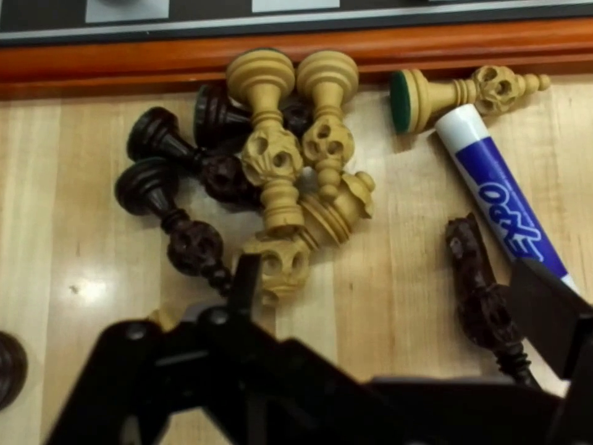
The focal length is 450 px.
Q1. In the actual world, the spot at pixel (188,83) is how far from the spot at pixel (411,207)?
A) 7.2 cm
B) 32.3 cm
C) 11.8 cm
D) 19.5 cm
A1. C

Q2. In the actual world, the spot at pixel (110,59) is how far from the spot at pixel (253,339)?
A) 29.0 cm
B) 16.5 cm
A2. B

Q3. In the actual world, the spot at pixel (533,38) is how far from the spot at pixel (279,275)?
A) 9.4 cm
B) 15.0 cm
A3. B

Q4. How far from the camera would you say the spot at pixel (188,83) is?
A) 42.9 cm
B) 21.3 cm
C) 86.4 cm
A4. B

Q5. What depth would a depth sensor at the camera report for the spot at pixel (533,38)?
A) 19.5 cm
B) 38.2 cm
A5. A

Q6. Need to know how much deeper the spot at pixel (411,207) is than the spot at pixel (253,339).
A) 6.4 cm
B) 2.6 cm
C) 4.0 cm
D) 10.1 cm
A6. D

